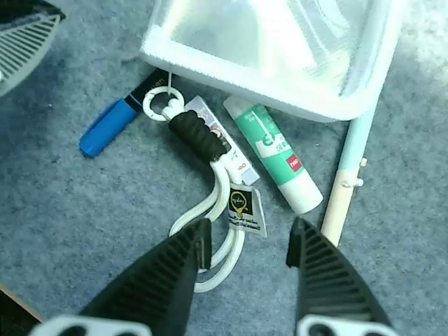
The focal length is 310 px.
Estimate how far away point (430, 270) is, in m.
0.211
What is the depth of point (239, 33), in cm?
19.3
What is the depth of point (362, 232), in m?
0.207
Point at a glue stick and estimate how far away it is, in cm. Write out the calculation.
Pixel: (296, 185)
Edges: (238, 97), (311, 209)
Size in pixels = sqrt((311 - 238)^2 + (209 - 97)^2) = 134 px
Real size ≈ 7.8 cm
Distance = focal length * real size / size in pixels = 310 * 7.8 / 134 = 18.0 cm
